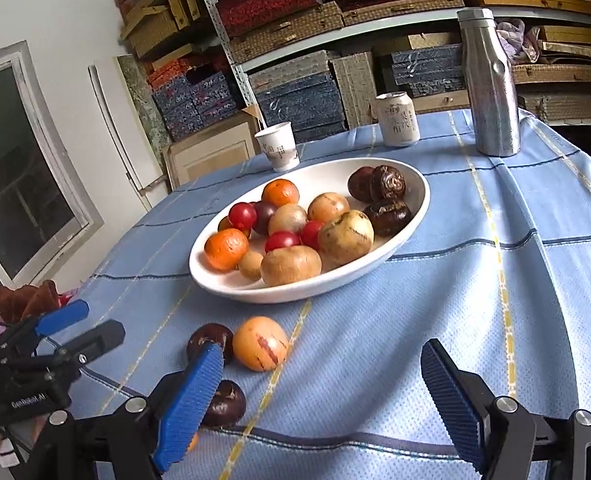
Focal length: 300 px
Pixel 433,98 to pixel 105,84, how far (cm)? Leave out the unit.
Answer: 164.1
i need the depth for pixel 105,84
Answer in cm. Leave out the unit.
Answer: 124.0
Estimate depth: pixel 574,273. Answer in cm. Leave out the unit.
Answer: 14.7
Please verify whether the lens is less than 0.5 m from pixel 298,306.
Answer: yes
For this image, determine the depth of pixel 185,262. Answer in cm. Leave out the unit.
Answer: 38.9
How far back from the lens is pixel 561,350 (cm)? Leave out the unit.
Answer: 10.8
